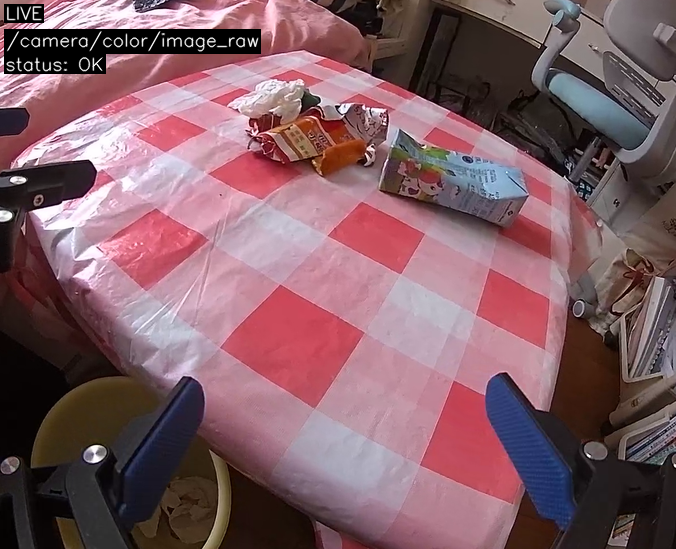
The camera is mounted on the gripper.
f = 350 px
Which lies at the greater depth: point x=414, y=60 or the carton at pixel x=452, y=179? My answer is point x=414, y=60.
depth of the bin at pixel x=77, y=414 Around 10.7 in.
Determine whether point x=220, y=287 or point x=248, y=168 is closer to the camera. It looks like point x=220, y=287 is nearer.
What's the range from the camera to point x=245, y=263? That's 8.2 in.
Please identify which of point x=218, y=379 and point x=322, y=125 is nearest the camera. Pretty sure it's point x=218, y=379.
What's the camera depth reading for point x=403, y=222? 10.5 in, roughly.
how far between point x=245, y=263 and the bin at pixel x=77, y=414 Roughly 10.8 in.
